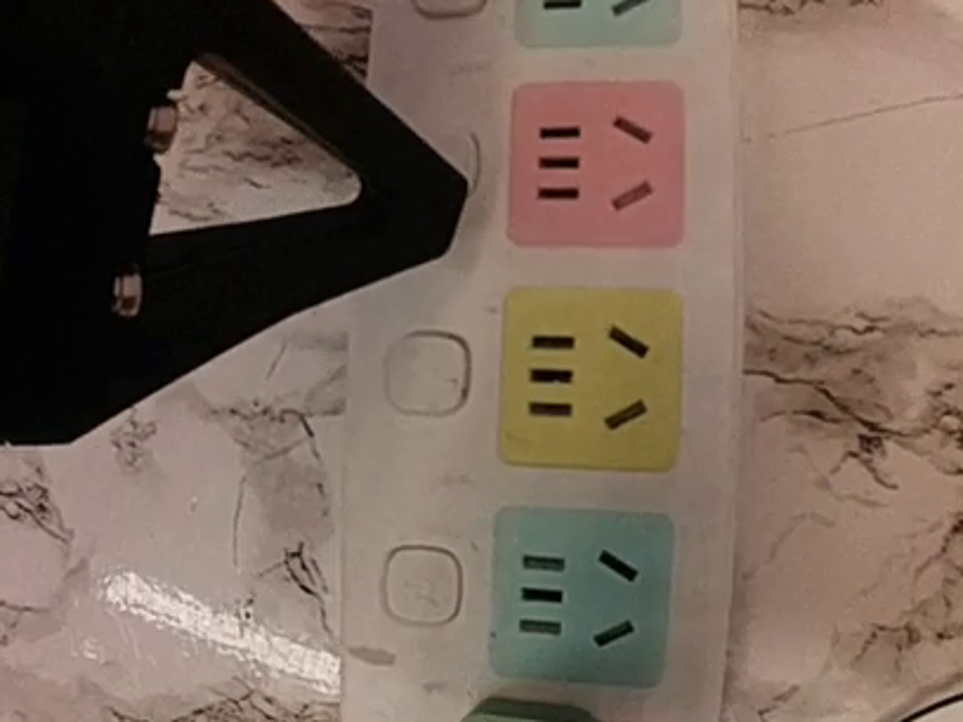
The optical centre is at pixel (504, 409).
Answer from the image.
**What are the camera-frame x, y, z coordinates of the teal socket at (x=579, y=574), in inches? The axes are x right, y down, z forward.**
[0.6, 1.2, 6.0]

